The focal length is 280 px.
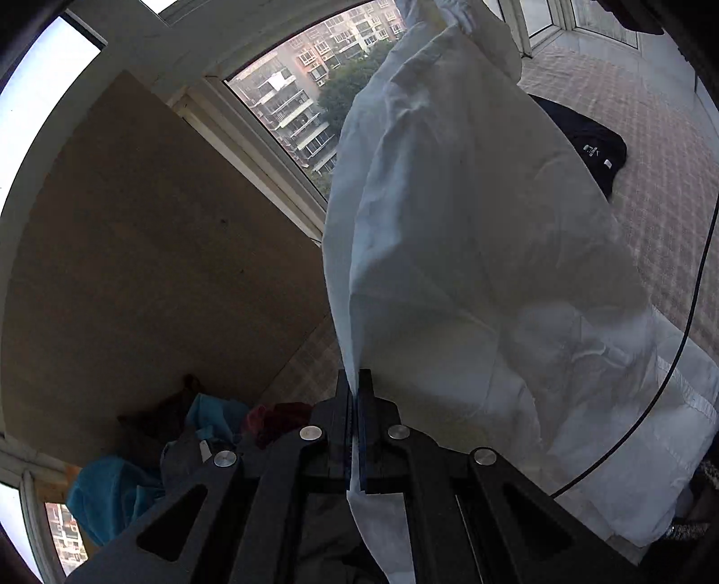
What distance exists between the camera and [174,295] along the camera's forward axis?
0.245 meters

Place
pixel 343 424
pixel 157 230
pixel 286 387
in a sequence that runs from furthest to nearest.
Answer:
pixel 286 387 → pixel 157 230 → pixel 343 424

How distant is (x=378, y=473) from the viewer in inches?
2.57

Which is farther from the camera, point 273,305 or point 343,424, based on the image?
point 273,305

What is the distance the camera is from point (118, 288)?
0.197 m

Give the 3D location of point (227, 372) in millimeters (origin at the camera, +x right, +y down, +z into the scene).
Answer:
(-176, 94, 343)

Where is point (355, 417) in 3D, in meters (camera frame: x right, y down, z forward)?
(0.000, 0.041, 0.094)

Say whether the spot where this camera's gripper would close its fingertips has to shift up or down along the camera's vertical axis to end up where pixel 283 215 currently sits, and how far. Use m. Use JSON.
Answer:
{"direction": "up", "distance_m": 0.129}

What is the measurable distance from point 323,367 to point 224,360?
5.37 inches

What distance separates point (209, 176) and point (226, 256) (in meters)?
0.086

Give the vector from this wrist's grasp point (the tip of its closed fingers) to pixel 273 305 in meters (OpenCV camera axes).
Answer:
(-0.102, -0.032, 0.205)

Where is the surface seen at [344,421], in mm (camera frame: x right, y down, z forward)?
(-4, 39, 86)

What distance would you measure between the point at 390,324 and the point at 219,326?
256 millimetres

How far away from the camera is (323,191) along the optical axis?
37.1 centimetres

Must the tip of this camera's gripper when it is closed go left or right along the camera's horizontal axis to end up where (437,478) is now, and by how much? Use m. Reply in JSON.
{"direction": "right", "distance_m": 0.020}

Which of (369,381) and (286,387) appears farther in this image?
(286,387)

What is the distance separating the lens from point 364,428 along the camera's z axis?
0.081m

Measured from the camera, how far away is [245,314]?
31.7 centimetres

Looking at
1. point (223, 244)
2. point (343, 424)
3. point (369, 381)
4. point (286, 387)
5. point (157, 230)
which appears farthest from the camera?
point (286, 387)

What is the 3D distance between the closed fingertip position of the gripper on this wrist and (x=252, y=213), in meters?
0.207

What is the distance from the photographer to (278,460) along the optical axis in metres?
0.064

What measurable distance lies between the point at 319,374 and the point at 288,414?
0.071 metres

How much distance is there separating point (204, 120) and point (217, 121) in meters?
0.016

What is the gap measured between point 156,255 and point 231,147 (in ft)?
0.513

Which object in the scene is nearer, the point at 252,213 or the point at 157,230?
the point at 157,230

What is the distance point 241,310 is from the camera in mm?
310

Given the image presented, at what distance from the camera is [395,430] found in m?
0.078
